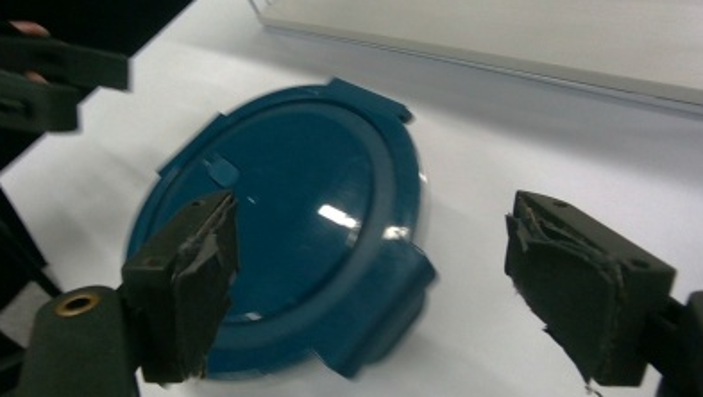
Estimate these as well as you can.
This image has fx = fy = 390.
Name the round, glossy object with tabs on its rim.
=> A blue plastic lid
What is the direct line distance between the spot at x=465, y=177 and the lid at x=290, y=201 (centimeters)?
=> 11.1 centimeters
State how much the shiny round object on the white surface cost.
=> I can't tell its price from the photo.
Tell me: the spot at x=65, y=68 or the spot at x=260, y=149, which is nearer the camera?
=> The spot at x=260, y=149
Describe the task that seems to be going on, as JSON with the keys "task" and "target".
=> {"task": "reaching to grasp an object on a white surface", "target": "blue lid"}
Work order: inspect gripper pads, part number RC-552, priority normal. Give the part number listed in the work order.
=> RC-552
